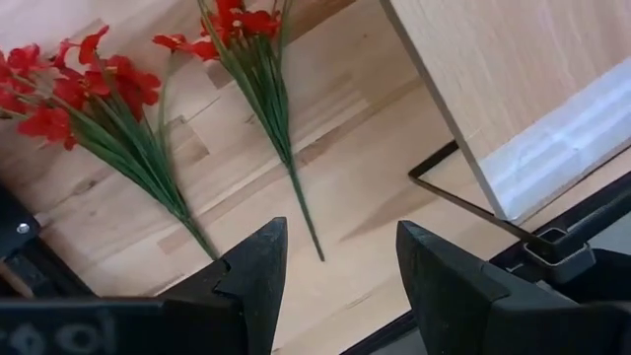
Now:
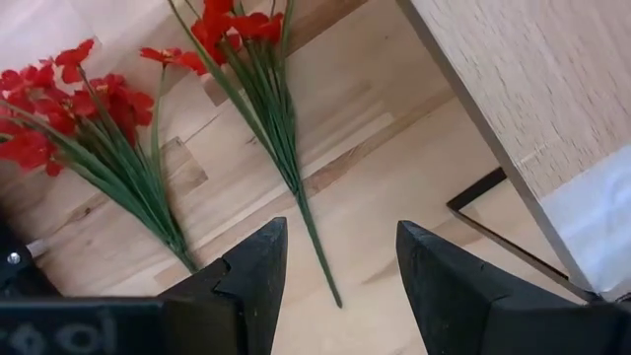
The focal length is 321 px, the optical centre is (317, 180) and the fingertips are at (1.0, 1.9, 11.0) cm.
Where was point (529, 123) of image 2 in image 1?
[474, 110]
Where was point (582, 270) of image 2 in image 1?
[502, 206]
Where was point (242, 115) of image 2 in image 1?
[246, 99]
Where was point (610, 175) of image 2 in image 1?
[518, 146]
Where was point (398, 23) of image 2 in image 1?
[381, 25]
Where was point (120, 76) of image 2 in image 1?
[127, 58]
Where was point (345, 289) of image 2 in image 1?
[327, 246]
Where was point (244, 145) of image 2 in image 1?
[242, 124]
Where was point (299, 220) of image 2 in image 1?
[290, 188]
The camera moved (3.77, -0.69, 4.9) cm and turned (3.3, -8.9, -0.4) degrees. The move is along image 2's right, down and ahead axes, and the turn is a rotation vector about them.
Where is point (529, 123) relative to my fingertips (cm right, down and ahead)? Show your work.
Match in image 1: (474, 110)
Lens distortion: small
With the camera's turn undone = (474, 110) rotated by (-3.3, 8.9, 0.4) degrees = (540, 125)
Disparity in x = 540 - 529 = 11 px
Pixels from centre = 540 - 317 = 223 px
Depth = (focal length * move right - pixels from centre * move ahead) / disparity = (321 * 3.77 - 223 * 4.9) / 11 = (1210.17 - 1092.7) / 11 = 117.47 / 11 = 10.7 cm
Right of the camera = (x - centre x) * depth / focal length = (529 - 317) * 10.7 / 321 = 7.1 cm
Down from the camera = (y - centre y) * depth / focal length = (123 - 180) * 10.7 / 321 = -1.9 cm
From the fingertips = (right, down, depth) - fingertips = (7.1, -1.9, 10.7) - (1.0, 1.9, 11.0) = (6.1, -3.8, -0.3) cm
If I closed now, would that point be between the fingertips? no
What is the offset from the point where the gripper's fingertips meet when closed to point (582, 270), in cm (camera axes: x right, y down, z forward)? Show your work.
Match in image 1: (502, 206)
Lens distortion: small
With the camera's turn undone = (502, 206) rotated by (-3.3, 8.9, 0.4) degrees = (577, 230)
Disparity in y = 230 - 270 = -40 px
Pixels from centre = 230 - 180 = 50 px
Depth = (focal length * move down - pixels from centre * move ahead) / disparity = (321 * (-0.69) - 50 * 4.9) / (-40) = (-221.49 - 245) / (-40) = -466.49 / (-40) = 11.7 cm
Right of the camera ~ 9.8 cm
Down from the camera ~ 3.4 cm
From the fingertips = (right, down, depth) - fingertips = (9.8, 3.4, 11.7) - (1.0, 1.9, 11.0) = (8.8, 1.5, 0.7) cm
If I closed now, would that point be between the fingertips? no
